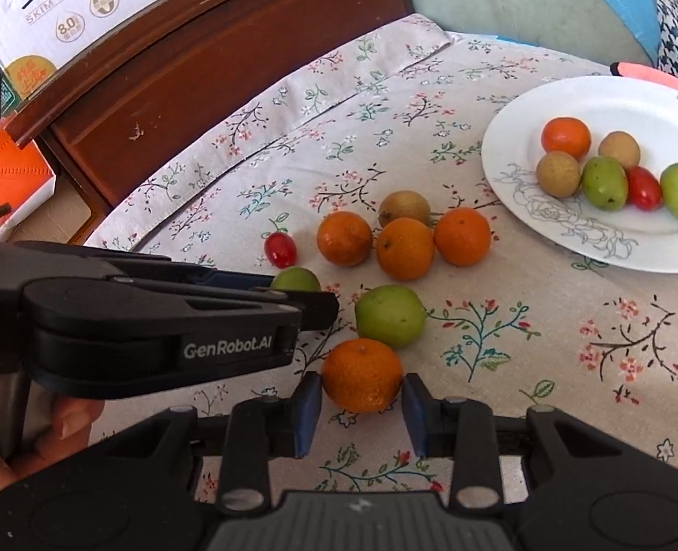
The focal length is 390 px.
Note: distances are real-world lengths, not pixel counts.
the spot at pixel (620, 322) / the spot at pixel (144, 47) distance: 410 mm.
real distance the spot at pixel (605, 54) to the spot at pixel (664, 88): 121 mm.
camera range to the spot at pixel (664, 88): 215 mm.
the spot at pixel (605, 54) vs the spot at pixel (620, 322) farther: The spot at pixel (605, 54).
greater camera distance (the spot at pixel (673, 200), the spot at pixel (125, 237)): The spot at pixel (125, 237).
